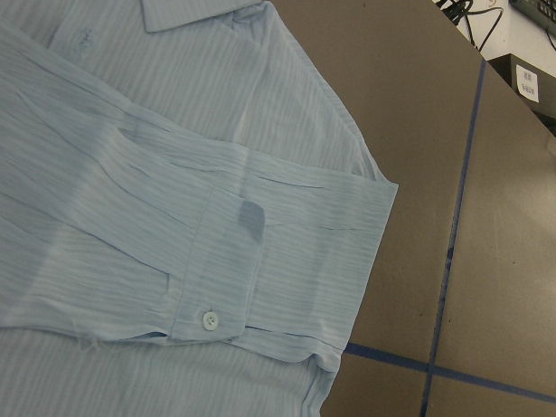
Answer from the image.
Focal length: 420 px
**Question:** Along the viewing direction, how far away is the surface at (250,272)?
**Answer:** 32.0 cm

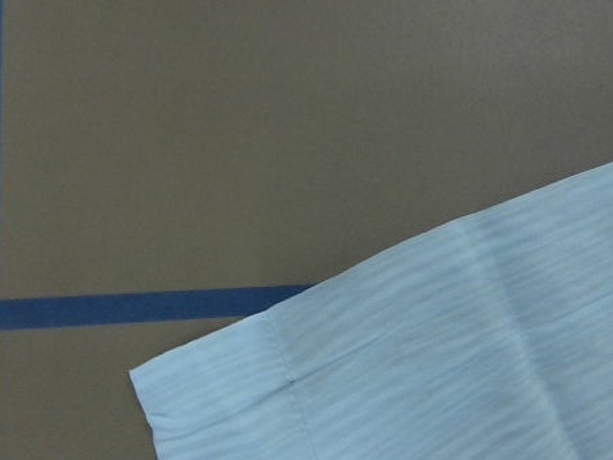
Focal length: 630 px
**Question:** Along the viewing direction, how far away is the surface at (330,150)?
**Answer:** 23.4 cm

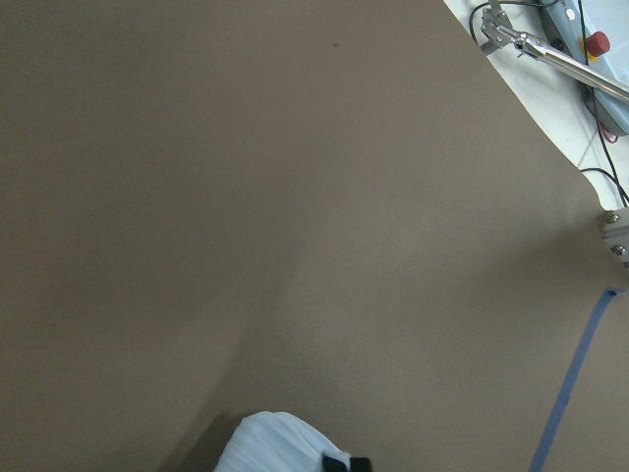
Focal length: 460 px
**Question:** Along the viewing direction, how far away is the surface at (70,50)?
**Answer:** 21.1 cm

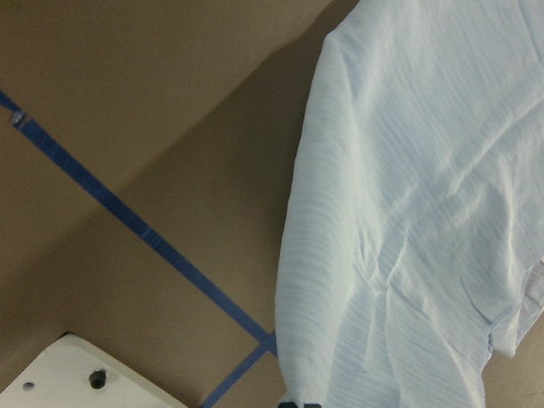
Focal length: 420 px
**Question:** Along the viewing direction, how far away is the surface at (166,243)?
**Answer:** 28.8 cm

